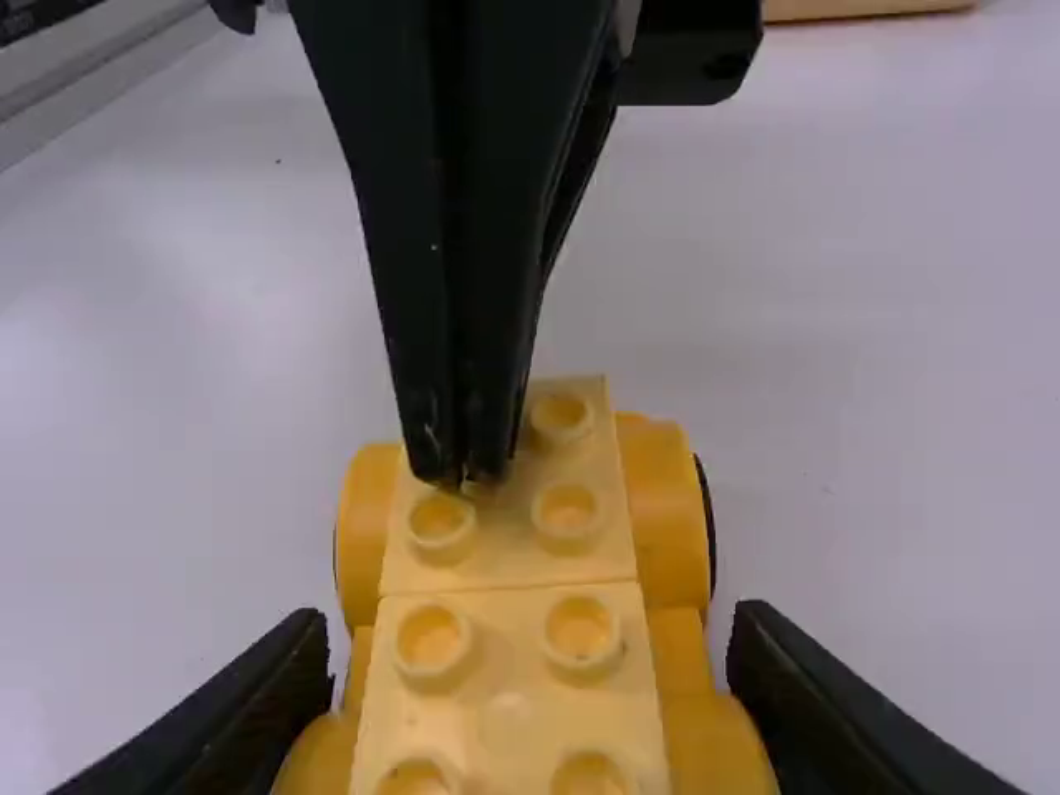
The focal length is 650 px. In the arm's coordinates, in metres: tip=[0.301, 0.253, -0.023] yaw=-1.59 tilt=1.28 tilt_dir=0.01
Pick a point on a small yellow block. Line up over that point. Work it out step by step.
Small yellow block: at (505, 691)
Going straight down, the gripper lands at: (536, 643)
Error right in the picture ~ -0.002 m
Error up in the picture ~ -0.016 m
Picture right, in the arm's axes = (cos(yaw), sin(yaw)) = (cos(-1.59), sin(-1.59)) = (-0.019, -1.000)
Picture up, in the arm's axes = (-sin(yaw), cos(yaw)) = (1.000, -0.019)
Move = error right * picture right + error up * picture up = -0.002 * (-0.019, -1.000) + (-0.016) * (1.000, -0.019) = (-0.016, 0.002) m
Goal = tip + move = (0.301, 0.253) + (-0.016, 0.002) = (0.285, 0.255) m
Length of the move = sqrt((-0.016)**2 + 0.002**2) = 0.016 m
Lined up already (within 0.02 m)? 0.016 < 0.02, so yes
